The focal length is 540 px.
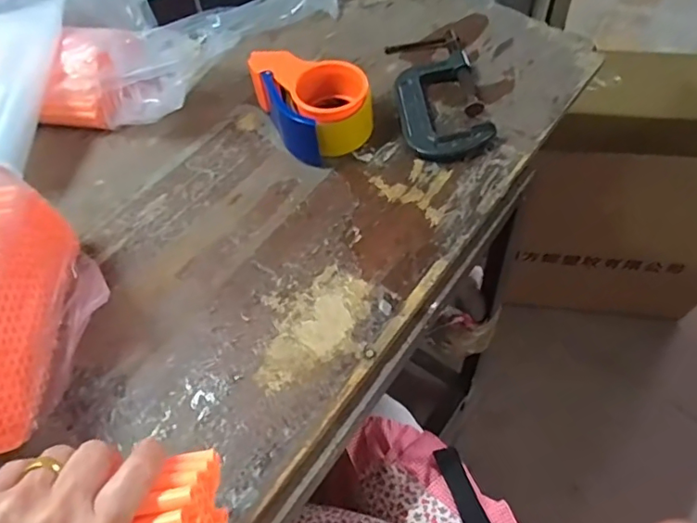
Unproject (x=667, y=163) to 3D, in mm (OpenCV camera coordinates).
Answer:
(542, -166, 918)

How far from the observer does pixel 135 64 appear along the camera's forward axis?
559 millimetres

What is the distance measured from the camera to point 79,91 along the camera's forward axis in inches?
23.40

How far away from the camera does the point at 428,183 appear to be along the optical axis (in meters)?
0.55

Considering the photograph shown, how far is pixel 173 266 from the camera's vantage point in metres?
0.52

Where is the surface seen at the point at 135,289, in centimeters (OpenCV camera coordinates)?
(-20.2, 2.7, 51.3)

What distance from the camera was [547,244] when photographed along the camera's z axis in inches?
44.17

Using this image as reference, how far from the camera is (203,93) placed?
2.138ft

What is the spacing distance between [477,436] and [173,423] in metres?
0.86

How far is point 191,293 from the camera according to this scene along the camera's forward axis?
0.51m

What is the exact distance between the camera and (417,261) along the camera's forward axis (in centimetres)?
50.2

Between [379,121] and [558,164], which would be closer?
[379,121]

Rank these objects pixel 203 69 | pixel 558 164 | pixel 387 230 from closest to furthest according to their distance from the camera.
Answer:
1. pixel 387 230
2. pixel 203 69
3. pixel 558 164

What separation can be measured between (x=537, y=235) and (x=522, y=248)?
4.5 cm

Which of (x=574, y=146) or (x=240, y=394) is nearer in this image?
(x=240, y=394)

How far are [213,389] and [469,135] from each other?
0.35m

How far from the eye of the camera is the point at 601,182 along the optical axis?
3.279 ft

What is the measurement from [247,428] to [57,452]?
6.70 inches

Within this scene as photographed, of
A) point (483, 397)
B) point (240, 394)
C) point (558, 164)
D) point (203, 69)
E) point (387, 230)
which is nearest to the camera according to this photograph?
point (240, 394)

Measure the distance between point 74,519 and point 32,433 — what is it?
0.23 meters

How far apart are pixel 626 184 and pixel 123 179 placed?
0.85 meters

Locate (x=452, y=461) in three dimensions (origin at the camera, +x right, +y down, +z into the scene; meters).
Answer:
(0.104, 0.198, 0.537)

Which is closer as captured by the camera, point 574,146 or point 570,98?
point 570,98
